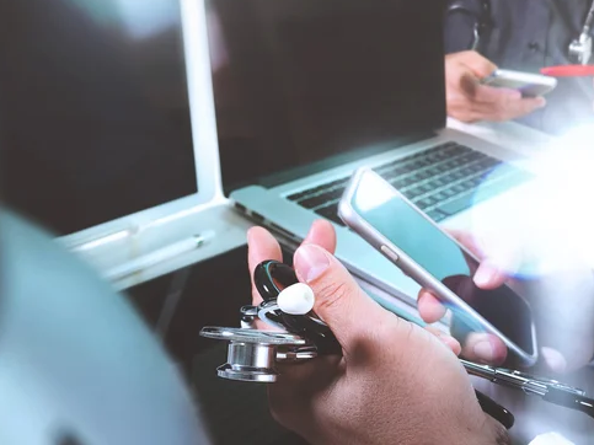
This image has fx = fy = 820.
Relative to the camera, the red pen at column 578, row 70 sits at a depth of 71.6 cm.
